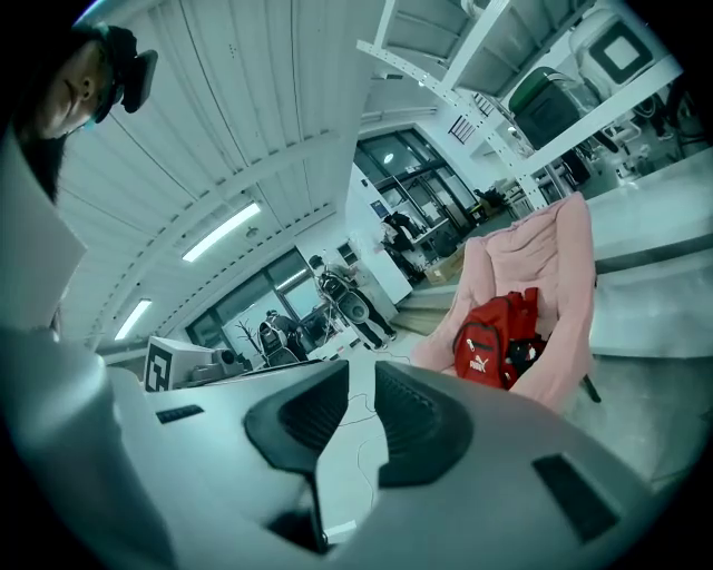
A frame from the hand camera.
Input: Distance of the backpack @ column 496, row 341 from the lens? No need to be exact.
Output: 0.4 m
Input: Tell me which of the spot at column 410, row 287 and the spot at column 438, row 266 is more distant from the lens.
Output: the spot at column 410, row 287
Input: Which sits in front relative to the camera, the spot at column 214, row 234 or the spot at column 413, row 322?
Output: the spot at column 214, row 234
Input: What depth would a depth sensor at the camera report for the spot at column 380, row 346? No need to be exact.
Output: 2.5 m
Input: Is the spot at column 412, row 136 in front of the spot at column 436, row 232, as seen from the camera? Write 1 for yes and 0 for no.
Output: 0
